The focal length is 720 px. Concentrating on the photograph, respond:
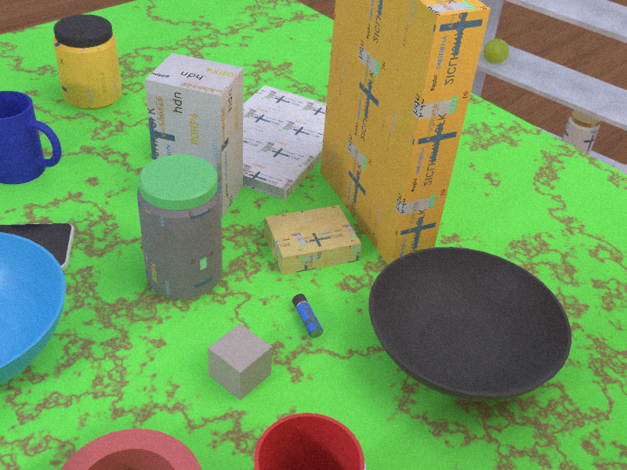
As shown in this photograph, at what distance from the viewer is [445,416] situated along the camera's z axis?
659 millimetres

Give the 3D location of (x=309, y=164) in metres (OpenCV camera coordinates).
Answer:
(-0.004, -0.089, 0.923)

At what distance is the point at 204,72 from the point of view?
779 millimetres

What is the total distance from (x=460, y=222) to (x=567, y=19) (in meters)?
0.91

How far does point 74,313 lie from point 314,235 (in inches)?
10.33

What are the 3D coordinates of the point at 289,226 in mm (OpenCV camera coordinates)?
(-27, -9, 805)

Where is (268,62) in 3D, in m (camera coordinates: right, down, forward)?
(-0.072, -0.275, 1.154)

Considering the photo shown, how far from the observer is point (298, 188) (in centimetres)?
90.6

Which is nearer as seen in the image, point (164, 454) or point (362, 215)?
point (164, 454)

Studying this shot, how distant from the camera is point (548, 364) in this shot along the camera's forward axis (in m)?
0.67

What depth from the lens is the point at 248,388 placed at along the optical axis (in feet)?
2.16

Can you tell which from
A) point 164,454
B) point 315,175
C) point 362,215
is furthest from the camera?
point 315,175

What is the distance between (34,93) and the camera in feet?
3.39

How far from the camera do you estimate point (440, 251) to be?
0.76 meters

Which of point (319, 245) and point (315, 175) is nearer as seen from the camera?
point (319, 245)

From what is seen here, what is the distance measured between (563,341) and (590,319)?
0.11 metres

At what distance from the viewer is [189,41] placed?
1190 mm

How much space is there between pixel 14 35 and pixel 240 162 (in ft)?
1.79

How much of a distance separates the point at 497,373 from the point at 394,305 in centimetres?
11.9

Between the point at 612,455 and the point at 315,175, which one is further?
the point at 315,175

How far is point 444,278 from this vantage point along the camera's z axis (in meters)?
0.76

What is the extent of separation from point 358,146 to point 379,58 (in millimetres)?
119

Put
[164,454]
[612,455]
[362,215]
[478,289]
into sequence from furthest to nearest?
[362,215]
[478,289]
[612,455]
[164,454]
